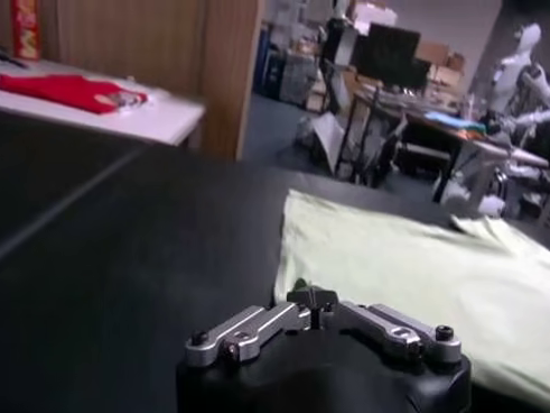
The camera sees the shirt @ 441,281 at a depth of 476 millimeters.
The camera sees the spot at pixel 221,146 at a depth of 1268 millimeters.
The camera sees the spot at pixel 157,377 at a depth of 273 millimeters.
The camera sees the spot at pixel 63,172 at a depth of 547 millimeters.
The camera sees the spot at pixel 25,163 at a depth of 547 millimeters.
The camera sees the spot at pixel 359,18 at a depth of 6717 millimeters.
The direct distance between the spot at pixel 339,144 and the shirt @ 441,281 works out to 3251 millimeters.
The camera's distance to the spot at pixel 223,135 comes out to 1254 millimeters.
